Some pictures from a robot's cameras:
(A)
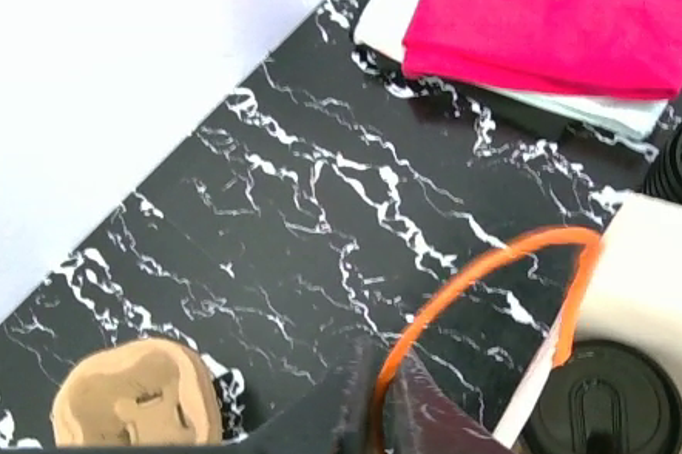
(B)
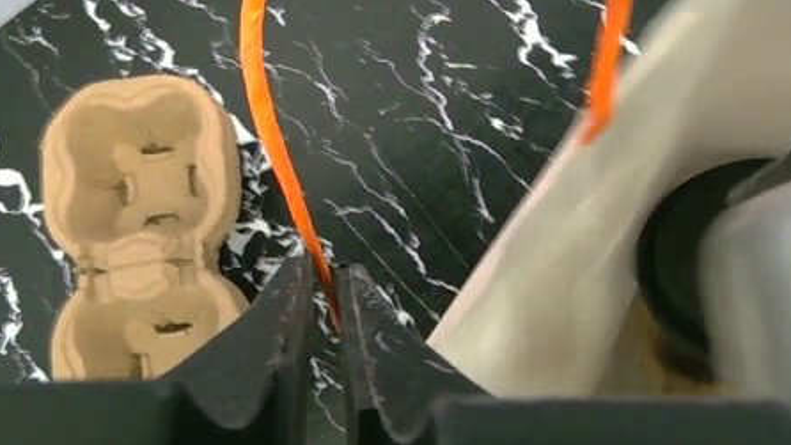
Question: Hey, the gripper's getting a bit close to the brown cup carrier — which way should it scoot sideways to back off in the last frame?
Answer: right

